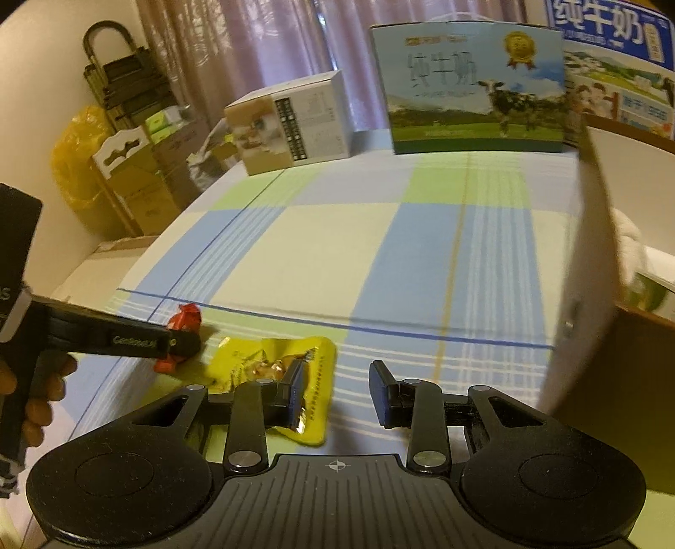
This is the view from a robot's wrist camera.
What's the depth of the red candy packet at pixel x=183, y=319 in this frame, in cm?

24.0

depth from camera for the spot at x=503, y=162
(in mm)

366

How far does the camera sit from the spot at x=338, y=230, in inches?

12.9

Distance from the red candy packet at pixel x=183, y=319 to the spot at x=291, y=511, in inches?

9.1

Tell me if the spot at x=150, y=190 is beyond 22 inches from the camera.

Yes

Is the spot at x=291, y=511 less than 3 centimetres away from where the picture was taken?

No

